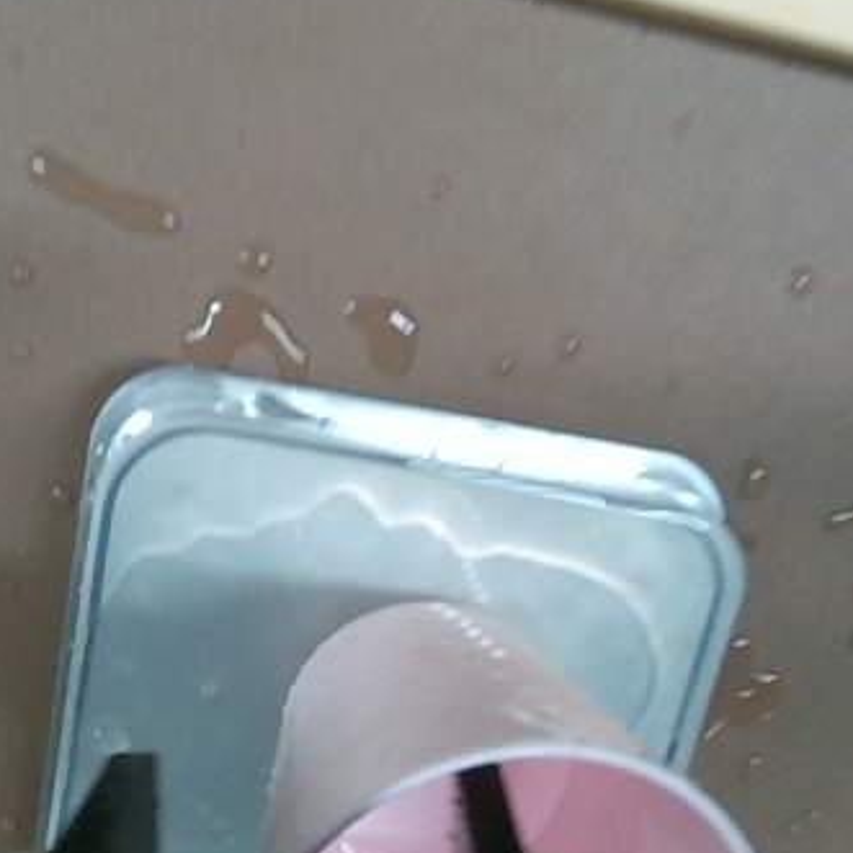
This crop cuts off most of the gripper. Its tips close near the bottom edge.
<question>How far ahead of your fingertips is the silver scale seen at <155, 511>, counting only the way the gripper faces? Use centimeters. Reply in plain English.</question>
<answer>Around 4.3 centimetres forward.</answer>
<question>Which way is the pink cup seen at <411, 743> from the fingertips, left or right, and how far? Use centimeters. Reply in plain English.</question>
<answer>Just about 1.7 centimetres right.</answer>
<question>Relative to the gripper's current aim, how far over and up or down is the silver scale seen at <155, 511>? Use centimeters. Reply in plain English.</question>
<answer>3.2 centimetres left and 5.0 centimetres up, then it's aligned.</answer>
<question>The pink cup seen at <411, 743> - up or down from the gripper's centerline in the wrist image? Reply in plain English.</question>
<answer>That's a move up.</answer>
